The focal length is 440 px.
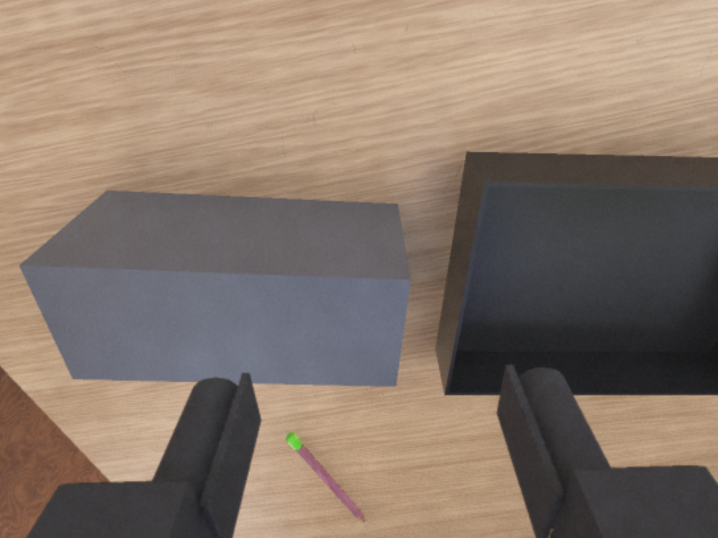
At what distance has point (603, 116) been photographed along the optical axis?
0.651 feet

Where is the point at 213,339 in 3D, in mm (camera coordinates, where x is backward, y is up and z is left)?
(-184, -29, 60)

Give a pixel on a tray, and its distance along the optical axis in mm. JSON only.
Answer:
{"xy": [644, 267], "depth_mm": 241}

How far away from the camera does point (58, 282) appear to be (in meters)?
0.168

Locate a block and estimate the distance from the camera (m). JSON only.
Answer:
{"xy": [226, 290], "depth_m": 0.170}

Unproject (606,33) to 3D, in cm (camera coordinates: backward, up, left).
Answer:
(-18.0, 9.8, -10.4)

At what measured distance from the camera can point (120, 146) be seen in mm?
207

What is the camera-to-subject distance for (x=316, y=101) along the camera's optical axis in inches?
7.70

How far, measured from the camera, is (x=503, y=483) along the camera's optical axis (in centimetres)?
36.9

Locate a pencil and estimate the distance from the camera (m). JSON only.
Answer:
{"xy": [324, 475], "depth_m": 0.350}

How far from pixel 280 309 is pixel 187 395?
17.2 centimetres

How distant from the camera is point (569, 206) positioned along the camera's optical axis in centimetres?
22.1

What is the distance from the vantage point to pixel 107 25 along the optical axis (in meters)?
0.180

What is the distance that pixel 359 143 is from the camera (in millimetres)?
206
